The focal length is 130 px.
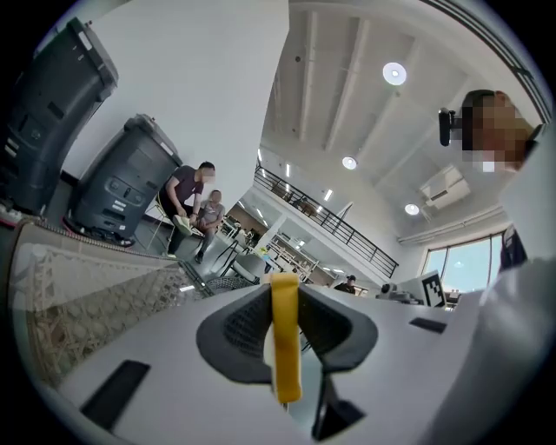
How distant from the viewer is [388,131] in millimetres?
3268

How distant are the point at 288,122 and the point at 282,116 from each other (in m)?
0.43

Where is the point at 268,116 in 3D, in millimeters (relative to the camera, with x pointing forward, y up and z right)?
(5942, 5662, -606)

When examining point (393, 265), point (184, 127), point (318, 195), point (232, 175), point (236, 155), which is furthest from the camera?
point (318, 195)

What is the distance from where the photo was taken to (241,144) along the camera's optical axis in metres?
2.32

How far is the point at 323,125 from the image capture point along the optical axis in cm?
487.6

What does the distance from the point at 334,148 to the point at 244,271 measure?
6.50 m

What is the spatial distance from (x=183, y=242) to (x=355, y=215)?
633.3cm

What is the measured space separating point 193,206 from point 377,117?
598.5 centimetres

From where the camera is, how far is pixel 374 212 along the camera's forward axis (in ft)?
17.62

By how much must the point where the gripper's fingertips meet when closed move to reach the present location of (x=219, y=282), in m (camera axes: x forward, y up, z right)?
(0.634, -0.328, -0.385)

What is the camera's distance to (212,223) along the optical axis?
2.23m

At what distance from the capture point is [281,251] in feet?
16.68

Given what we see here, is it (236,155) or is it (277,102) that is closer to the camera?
(236,155)

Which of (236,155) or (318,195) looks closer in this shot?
(236,155)

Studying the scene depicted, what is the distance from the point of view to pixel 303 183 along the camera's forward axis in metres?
7.56

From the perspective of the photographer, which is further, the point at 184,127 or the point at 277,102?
the point at 277,102

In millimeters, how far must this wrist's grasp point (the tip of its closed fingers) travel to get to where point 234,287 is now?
873

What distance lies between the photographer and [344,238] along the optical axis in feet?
16.12

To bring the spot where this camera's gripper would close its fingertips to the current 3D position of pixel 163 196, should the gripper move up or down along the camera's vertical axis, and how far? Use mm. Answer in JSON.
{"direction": "up", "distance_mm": 345}

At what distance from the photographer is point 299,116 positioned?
16.457ft

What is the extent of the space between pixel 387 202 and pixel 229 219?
8.56 metres

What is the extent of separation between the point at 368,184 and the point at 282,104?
5.55m

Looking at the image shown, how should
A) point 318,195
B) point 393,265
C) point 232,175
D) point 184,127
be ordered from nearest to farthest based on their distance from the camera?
point 184,127, point 232,175, point 393,265, point 318,195

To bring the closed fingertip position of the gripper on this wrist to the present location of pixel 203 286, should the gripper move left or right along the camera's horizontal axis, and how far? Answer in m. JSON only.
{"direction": "left", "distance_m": 0.328}

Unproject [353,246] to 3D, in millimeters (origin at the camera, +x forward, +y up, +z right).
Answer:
(4992, -996, 3051)

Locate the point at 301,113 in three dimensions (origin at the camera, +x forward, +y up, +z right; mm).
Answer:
(4737, 4755, 982)
